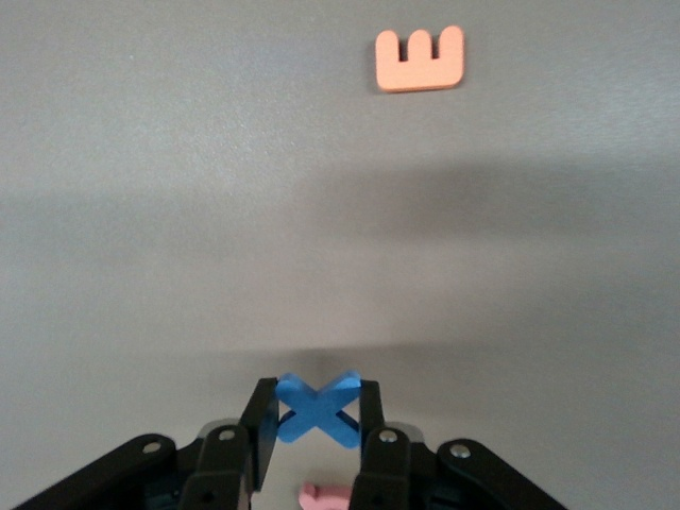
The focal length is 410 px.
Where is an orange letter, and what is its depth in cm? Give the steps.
Pixel: (420, 61)
Endpoints: (375, 62), (465, 56)
Span in the image = √((465 - 375)² + (62 - 56)²) = 90 px
Real span ≈ 3.3 cm
Distance from the camera = focal length · real span / span in the image = 410 · 3.3 / 90 = 15.0 cm
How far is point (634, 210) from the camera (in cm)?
16.4
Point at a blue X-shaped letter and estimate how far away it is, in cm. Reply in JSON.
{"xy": [318, 406], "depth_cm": 15.2}
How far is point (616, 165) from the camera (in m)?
0.16
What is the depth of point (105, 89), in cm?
17.0
